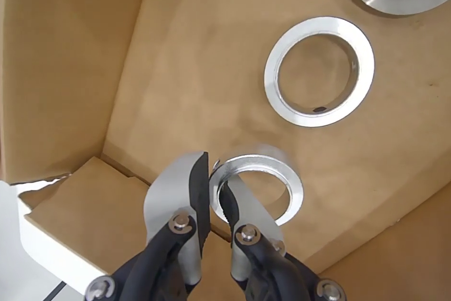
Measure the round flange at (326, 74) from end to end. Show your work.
Physical size ≈ 4.9 cm
Edge pixels: (271, 50), (367, 93)
Apparent size = √((367 − 271)² + (93 − 50)²) = 105 px
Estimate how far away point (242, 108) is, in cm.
13.6
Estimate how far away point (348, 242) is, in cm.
15.6
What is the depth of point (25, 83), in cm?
11.3
